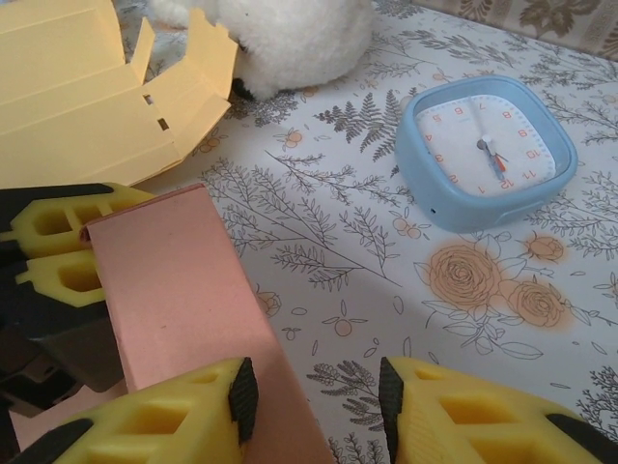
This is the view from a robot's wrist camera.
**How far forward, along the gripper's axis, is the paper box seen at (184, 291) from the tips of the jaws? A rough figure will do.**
2 cm

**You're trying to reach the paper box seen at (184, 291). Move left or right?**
left

